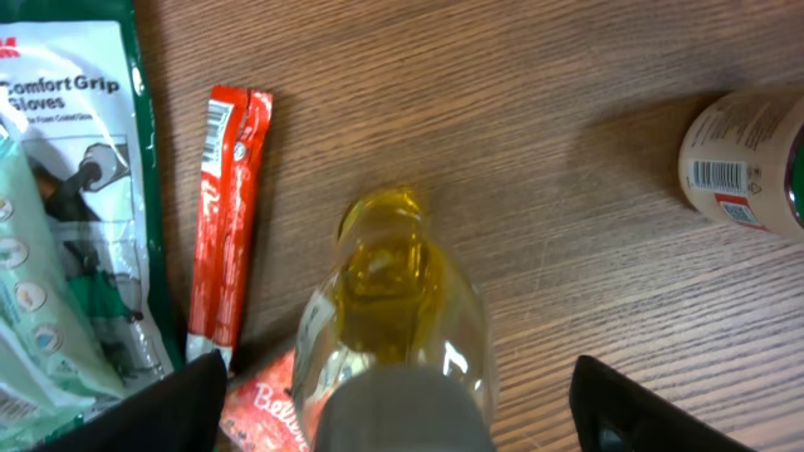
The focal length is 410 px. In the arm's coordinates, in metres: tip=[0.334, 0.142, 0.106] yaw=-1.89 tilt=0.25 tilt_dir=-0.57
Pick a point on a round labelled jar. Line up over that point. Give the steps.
Round labelled jar: pixel (741, 161)
Going straight down, the gripper lands at: (384, 250)
Gap right in the image ≈ 0.146 m
Gap up in the image ≈ 0.048 m
Image right, in the arm's axes = (cos(yaw), sin(yaw)) = (cos(-1.89), sin(-1.89)) = (-0.314, -0.949)
Image up, in the arm's axes = (-sin(yaw), cos(yaw)) = (0.949, -0.314)
Move = gap right × image right + gap up × image up = 0.146 × (-0.314, -0.949) + 0.048 × (0.949, -0.314) = (0.000, -0.154) m
Goal = tip + move = (0.334, 0.142) + (0.000, -0.154) = (0.334, -0.012) m
Distance to move = √(0.000² + (-0.154)²) = 0.154 m
Lined up to begin with (within 0.02 m)? 0.154 ≥ 0.02, so no
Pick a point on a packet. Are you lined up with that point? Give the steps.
Packet: pixel (239, 114)
Going straight down, the gripper lands at: (384, 250)
Gap right in the image ≈ -0.065 m
Gap up in the image ≈ 0.067 m
Image right, in the arm's axes = (cos(yaw), sin(yaw)) = (cos(-1.89), sin(-1.89)) = (-0.314, -0.949)
Image up, in the arm's axes = (-sin(yaw), cos(yaw)) = (0.949, -0.314)
Move = gap right × image right + gap up × image up = -0.065 × (-0.314, -0.949) + 0.067 × (0.949, -0.314) = (0.084, 0.041) m
Goal = tip + move = (0.334, 0.142) + (0.084, 0.041) = (0.418, 0.183) m
Distance to move = √(0.084² + 0.041²) = 0.093 m
Lined up (within 0.02 m)? 0.093 ≥ 0.02, so no
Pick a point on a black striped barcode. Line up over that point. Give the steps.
Black striped barcode: pixel (716, 176)
Going straight down, the gripper lands at: (384, 250)
Gap right in the image ≈ 0.147 m
Gap up in the image ≈ 0.041 m
Image right, in the arm's axes = (cos(yaw), sin(yaw)) = (cos(-1.89), sin(-1.89)) = (-0.314, -0.949)
Image up, in the arm's axes = (-sin(yaw), cos(yaw)) = (0.949, -0.314)
Move = gap right × image right + gap up × image up = 0.147 × (-0.314, -0.949) + 0.041 × (0.949, -0.314) = (-0.007, -0.152) m
Goal = tip + move = (0.334, 0.142) + (-0.007, -0.152) = (0.327, -0.010) m
Distance to move = √((-0.007)² + (-0.152)²) = 0.152 m
Lined up to begin with (within 0.02 m)? 0.152 ≥ 0.02, so no
